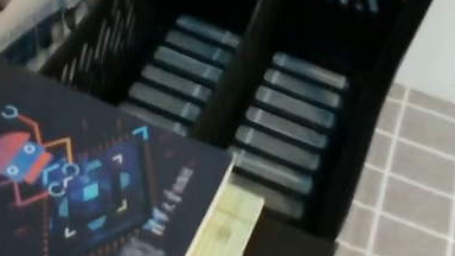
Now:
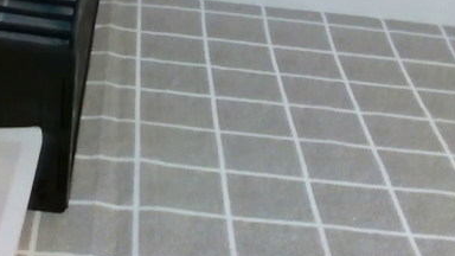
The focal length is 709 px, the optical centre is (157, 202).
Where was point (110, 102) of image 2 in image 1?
[348, 223]
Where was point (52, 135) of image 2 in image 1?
out of view
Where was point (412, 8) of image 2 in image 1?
out of view
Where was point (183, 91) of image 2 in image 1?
[422, 225]
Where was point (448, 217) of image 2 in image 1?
out of view
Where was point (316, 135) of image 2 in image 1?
out of view
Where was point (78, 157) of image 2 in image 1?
out of view
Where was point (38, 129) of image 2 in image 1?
out of view
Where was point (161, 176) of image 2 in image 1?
out of view
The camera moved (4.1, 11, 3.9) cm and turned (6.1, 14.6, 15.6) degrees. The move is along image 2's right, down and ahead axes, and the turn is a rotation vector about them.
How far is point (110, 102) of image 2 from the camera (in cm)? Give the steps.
Same point in image 1: (348, 223)
Lens distortion: small
Without the rotation = (348, 223) rotated by (-6.1, -14.6, -15.6) degrees = (174, 270)
Disparity in y = 270 - 102 = 168 px
Pixels from centre = 270 - 202 = 68 px
Depth = (focal length · move down - pixels from centre · move ahead) / disparity = (709 · 11 - 68 · 3.9) / 168 = (7799 - 265.2) / 168 = 7533.8 / 168 = 44.8 cm
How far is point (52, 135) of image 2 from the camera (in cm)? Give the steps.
Same point in image 1: out of view, so can't triangulate
Depth by eye ≈ 33.0 cm
